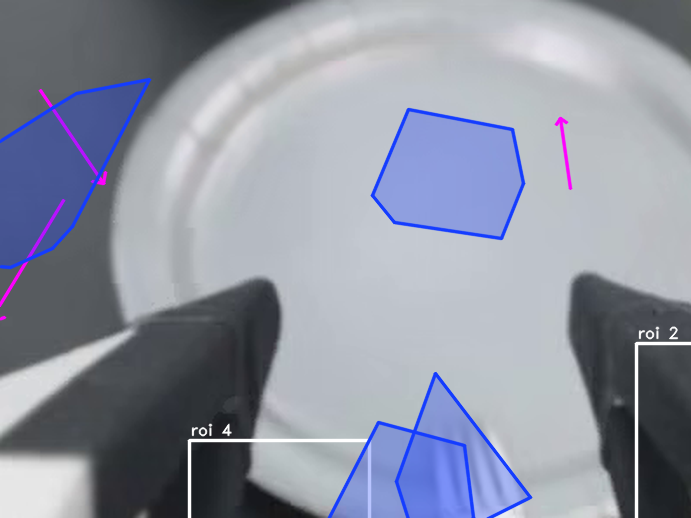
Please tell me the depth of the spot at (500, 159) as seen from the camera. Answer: 459 millimetres
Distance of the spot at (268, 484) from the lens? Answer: 366 millimetres
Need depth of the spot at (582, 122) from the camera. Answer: 469 millimetres
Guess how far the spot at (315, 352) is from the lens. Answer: 408 millimetres
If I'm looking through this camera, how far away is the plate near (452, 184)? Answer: 452 millimetres
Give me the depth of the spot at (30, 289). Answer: 434 millimetres
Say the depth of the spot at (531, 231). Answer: 436 millimetres
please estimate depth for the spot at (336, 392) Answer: 398 millimetres
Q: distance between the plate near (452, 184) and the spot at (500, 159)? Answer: 24 millimetres
